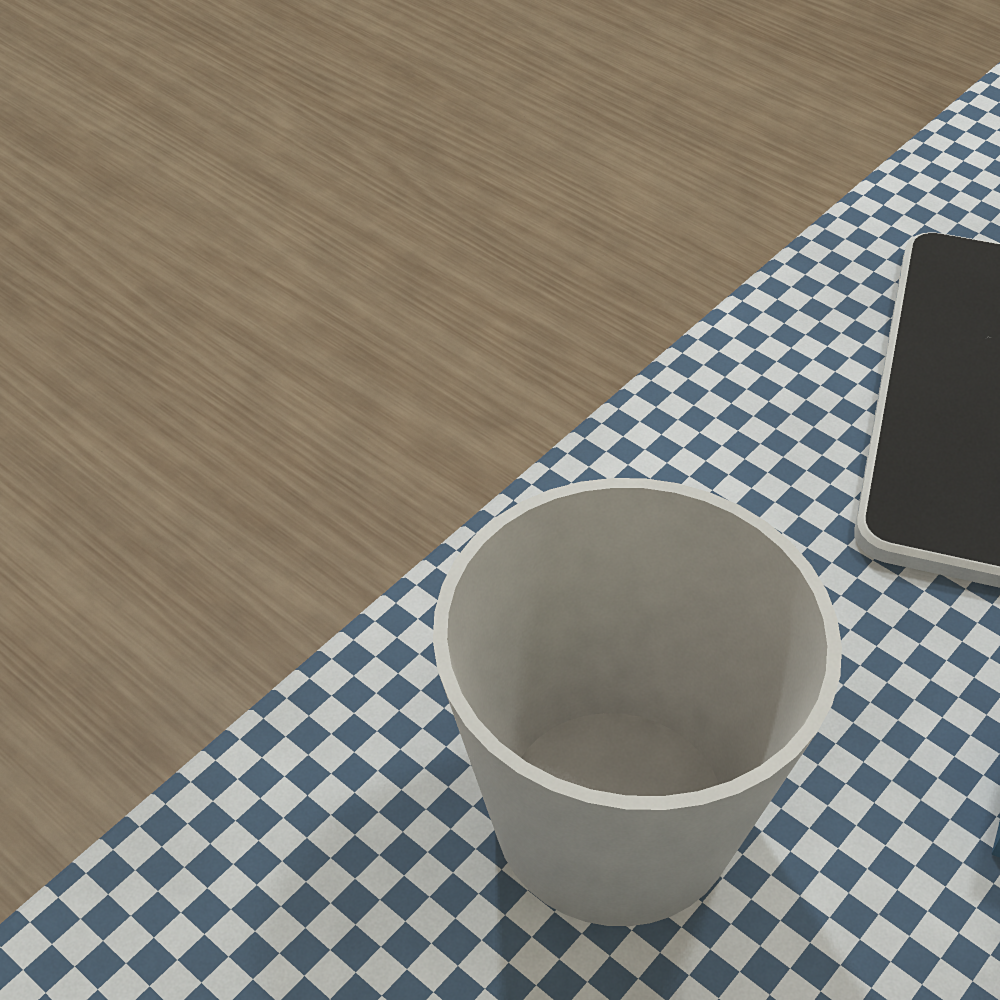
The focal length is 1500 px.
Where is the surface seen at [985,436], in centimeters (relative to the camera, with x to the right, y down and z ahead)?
(14.5, -1.9, 44.8)

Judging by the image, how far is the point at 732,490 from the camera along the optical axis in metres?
0.45

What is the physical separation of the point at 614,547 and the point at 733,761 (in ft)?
0.20

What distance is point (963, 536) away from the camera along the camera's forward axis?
42.3cm

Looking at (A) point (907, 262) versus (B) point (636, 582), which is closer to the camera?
(B) point (636, 582)

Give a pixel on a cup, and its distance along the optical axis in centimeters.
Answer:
(632,686), 38.2 centimeters

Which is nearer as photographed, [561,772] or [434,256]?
[561,772]

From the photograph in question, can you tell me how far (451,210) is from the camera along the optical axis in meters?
1.89

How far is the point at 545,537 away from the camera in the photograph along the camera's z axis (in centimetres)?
34.5

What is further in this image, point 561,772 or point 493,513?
point 493,513

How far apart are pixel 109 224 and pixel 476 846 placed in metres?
1.64

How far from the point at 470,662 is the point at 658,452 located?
5.52 inches

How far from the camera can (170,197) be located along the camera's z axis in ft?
6.27

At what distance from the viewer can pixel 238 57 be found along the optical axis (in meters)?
2.12

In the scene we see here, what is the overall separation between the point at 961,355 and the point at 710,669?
0.17 metres

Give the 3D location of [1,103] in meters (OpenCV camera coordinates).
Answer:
(-0.680, -0.541, 2.045)

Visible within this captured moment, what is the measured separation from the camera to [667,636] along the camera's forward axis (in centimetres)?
36.8

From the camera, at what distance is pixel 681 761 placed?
0.38 metres
